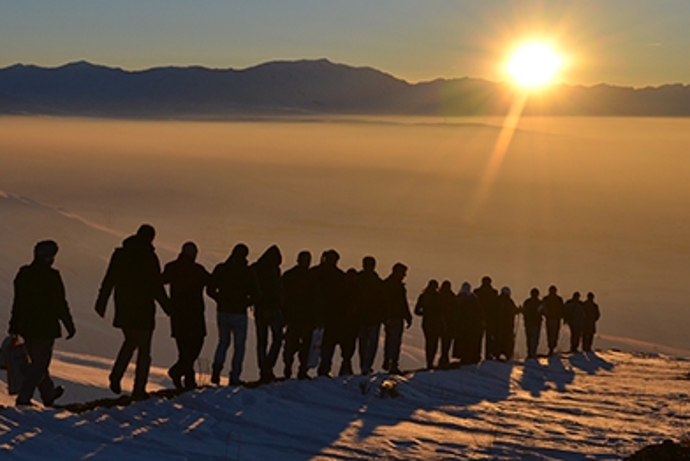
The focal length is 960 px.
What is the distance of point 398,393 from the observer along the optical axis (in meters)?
11.3

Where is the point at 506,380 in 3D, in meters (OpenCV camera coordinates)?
(2.32, 2.17, 14.17)

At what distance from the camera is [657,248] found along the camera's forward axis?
7946 cm

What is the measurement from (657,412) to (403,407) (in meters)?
3.47

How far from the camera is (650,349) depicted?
3535 cm

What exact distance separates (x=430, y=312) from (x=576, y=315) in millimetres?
5808

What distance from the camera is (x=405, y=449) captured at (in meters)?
8.52

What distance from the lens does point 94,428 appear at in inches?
298

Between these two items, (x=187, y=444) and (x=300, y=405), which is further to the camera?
(x=300, y=405)

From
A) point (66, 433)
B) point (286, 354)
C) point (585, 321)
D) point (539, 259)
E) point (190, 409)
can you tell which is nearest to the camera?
point (66, 433)

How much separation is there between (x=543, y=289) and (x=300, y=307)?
44.0 m

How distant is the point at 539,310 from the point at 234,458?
11.9 meters

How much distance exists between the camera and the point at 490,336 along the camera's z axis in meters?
17.1

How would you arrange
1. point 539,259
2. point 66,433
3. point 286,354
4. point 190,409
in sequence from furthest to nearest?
point 539,259 > point 286,354 > point 190,409 > point 66,433

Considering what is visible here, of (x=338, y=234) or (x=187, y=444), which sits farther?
(x=338, y=234)

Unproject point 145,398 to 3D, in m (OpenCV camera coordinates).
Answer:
(-1.85, 1.55, 8.92)

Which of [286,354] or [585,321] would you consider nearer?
[286,354]

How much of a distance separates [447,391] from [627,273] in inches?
2112

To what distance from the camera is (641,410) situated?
479 inches

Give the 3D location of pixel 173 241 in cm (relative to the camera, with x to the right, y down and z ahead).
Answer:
(-1053, 71, 5887)

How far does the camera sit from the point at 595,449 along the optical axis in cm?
909

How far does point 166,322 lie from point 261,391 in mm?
20268

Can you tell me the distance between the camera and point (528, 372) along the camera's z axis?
15.6m
